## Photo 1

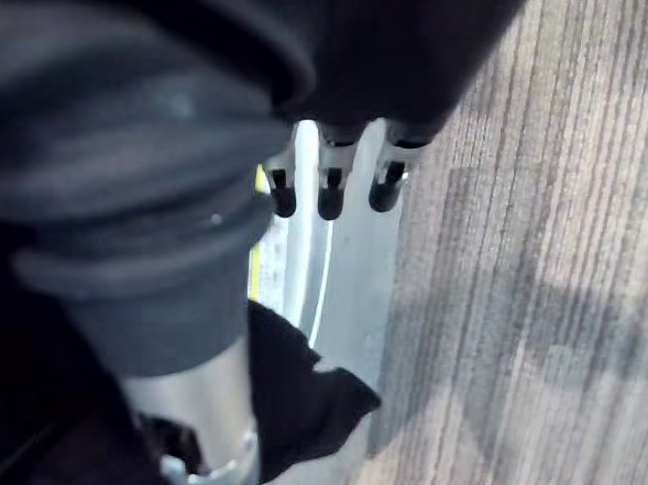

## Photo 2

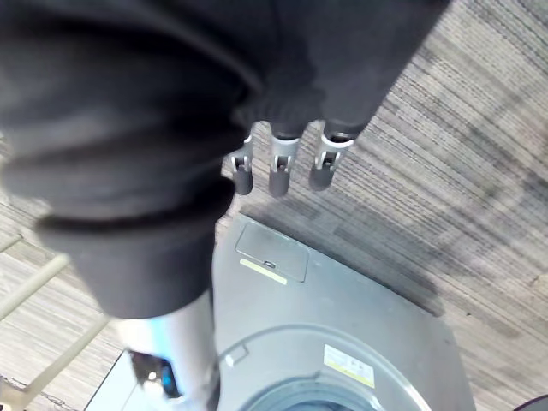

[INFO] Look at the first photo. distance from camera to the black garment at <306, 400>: 123 mm
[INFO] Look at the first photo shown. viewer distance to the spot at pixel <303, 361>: 125 mm
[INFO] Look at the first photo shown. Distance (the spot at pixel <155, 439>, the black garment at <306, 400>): 72 mm
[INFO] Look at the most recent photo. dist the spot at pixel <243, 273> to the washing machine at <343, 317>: 195 mm
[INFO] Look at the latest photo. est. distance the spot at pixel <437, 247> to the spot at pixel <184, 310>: 568 mm
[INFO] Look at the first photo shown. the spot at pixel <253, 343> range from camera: 115 mm
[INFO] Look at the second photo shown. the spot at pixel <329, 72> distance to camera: 69 mm
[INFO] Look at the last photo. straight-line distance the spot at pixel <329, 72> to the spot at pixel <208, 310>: 74 mm
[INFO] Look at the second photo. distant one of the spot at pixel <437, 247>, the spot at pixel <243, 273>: The spot at pixel <437, 247>
